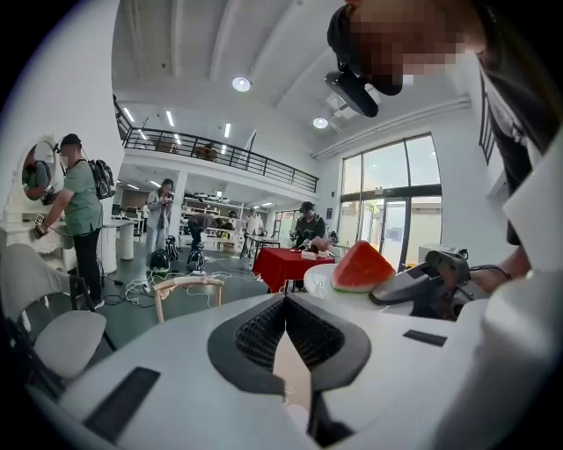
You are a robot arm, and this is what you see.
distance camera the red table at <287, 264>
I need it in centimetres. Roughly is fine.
124 centimetres
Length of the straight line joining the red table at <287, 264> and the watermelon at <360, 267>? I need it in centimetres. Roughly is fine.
113 centimetres
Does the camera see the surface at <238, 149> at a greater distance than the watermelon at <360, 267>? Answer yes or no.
yes
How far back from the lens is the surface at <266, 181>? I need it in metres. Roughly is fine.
4.63 metres
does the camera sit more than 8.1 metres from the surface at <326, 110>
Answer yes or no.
no
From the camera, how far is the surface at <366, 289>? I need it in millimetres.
144 millimetres
